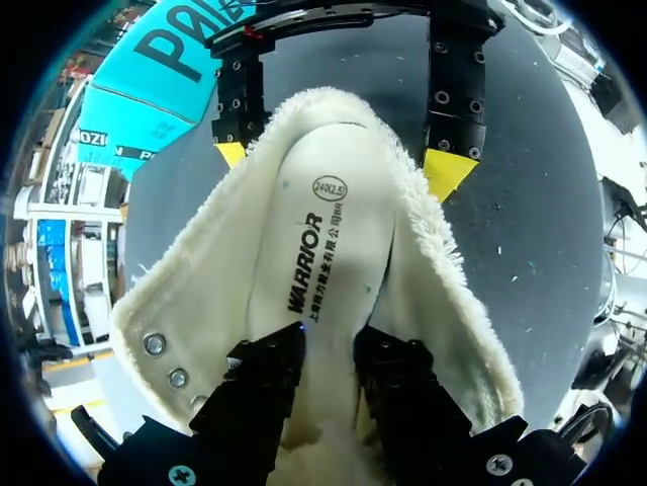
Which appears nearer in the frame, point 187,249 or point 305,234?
point 187,249

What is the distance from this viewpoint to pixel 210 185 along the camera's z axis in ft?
0.502

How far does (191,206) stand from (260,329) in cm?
13.6

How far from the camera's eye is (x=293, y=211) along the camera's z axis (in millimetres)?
104

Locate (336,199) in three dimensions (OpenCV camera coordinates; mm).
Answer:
(3, -23, 100)

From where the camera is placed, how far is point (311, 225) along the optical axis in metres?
0.102

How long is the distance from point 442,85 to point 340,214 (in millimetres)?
72

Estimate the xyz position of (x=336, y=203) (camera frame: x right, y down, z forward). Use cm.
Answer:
(0.3, -2.2, 10.0)

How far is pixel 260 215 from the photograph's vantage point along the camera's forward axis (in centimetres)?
10.2

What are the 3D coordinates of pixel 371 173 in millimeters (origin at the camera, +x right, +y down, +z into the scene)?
(20, -35, 94)

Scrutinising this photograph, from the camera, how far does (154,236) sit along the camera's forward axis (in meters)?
0.193

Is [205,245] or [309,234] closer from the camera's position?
[205,245]

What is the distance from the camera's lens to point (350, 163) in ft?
0.317

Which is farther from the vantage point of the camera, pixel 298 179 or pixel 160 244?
pixel 160 244

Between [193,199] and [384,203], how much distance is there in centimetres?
16.4

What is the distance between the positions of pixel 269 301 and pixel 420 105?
0.140 m

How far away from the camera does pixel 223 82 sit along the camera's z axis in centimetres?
6.8

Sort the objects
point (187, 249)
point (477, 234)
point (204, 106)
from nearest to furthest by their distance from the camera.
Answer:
point (187, 249) < point (477, 234) < point (204, 106)

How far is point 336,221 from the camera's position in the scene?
0.100 meters

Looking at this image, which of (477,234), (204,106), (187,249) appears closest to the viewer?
(187,249)

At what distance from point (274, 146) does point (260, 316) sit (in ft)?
0.278

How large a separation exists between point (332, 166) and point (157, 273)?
0.292 ft

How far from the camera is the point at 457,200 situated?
0.094 m
